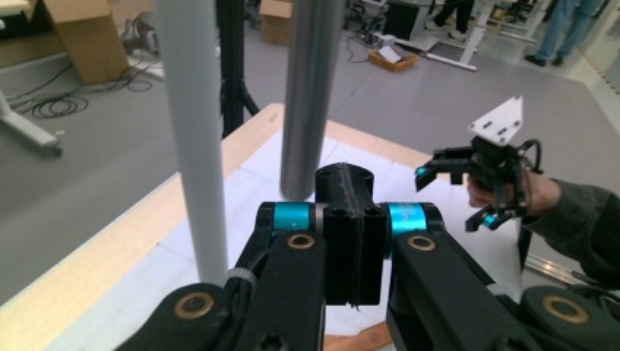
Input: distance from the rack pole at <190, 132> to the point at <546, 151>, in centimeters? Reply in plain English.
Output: The distance of the rack pole at <190, 132> from the point at <546, 151> is about 250.0 centimeters.
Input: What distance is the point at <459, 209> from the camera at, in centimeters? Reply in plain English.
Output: The estimated depth of the point at <459, 209> from the camera is 58.8 centimeters.
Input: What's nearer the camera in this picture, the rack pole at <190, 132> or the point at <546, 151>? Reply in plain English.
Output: Comparing the rack pole at <190, 132> with the point at <546, 151>, the nearer to the camera is the rack pole at <190, 132>.
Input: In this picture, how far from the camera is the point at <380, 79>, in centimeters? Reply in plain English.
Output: From where the picture was taken, the point at <380, 79> is about 257.6 centimeters away.
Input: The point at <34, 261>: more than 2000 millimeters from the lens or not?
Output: No.
